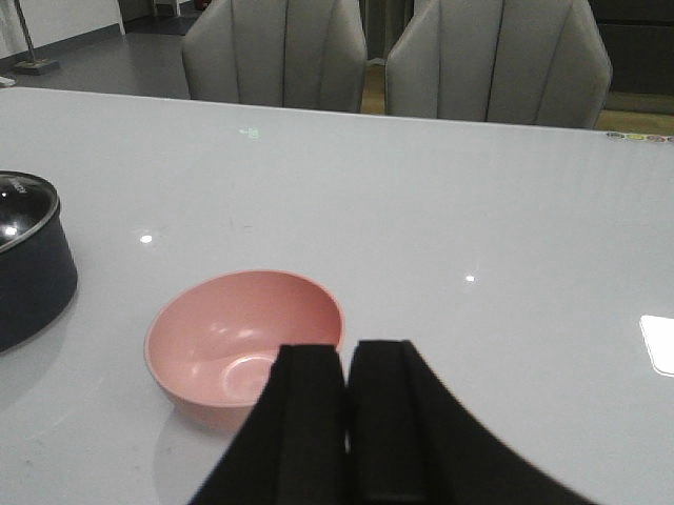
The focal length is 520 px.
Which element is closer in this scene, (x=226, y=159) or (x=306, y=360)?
(x=306, y=360)

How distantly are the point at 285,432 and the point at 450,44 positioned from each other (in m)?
1.184

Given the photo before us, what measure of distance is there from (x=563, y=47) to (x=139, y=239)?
0.921 m

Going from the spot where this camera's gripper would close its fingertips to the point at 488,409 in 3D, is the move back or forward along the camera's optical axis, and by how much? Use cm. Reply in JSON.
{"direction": "forward", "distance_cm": 25.2}

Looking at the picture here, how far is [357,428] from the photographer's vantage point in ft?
0.268

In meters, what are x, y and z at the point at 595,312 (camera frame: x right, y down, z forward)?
(0.227, 0.063, 0.453)

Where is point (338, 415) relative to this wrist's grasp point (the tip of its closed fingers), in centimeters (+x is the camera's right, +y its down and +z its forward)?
(-0.2, -0.3, -3.1)

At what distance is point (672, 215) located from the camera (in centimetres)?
58.8

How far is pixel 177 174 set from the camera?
27.10 inches

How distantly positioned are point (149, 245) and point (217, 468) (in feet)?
1.652

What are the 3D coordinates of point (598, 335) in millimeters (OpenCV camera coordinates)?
(218, 78, 431)

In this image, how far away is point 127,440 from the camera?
34.9cm

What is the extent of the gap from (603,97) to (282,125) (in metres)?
0.634

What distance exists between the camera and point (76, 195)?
64.3 cm

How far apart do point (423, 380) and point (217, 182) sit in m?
0.604

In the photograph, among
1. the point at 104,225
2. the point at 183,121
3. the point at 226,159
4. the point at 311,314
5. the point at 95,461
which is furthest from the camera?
the point at 183,121

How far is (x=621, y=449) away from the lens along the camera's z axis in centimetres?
34.2

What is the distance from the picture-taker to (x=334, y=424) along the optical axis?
8.2 centimetres

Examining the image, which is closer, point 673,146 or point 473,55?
point 673,146

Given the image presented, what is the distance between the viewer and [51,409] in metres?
0.372

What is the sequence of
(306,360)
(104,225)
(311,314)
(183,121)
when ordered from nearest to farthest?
(306,360)
(311,314)
(104,225)
(183,121)

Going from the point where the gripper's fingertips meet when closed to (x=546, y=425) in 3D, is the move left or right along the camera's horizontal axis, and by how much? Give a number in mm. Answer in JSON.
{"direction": "right", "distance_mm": 142}

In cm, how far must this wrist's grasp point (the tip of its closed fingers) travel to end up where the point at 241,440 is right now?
4.0

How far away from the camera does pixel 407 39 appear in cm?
111.7

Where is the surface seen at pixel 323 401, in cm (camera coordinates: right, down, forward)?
(-0.2, 2.7, 8.8)

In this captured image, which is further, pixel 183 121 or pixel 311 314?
pixel 183 121

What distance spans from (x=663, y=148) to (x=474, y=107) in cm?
50.7
